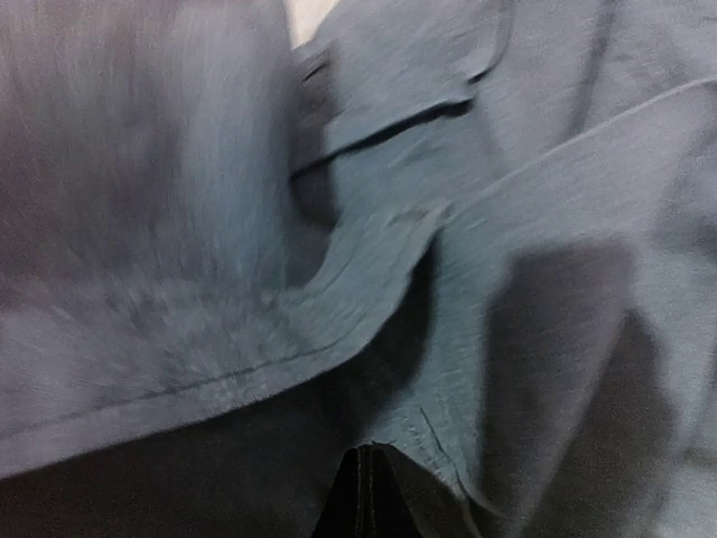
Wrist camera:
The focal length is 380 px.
Query: Tell me the distance between pixel (539,397) and pixel (472,297). Give it in m. Digits only.
Result: 0.035
Query: Let me know the depth of pixel (539,397). Give it in m. Digits only.
Result: 0.092
Query: Please compare pixel (487,291) and pixel (336,497) and say which is nearer to the camera.
Result: pixel (336,497)
Query: What depth would a depth sensor at the camera report for pixel (472,297), in m? Digits only.
Result: 0.109
Query: Pick the farther one: pixel (521,119) or pixel (636,327).
Result: pixel (521,119)
Query: Where along the depth axis is pixel (513,397), counting from the camera, in m? Digits only.
Result: 0.097
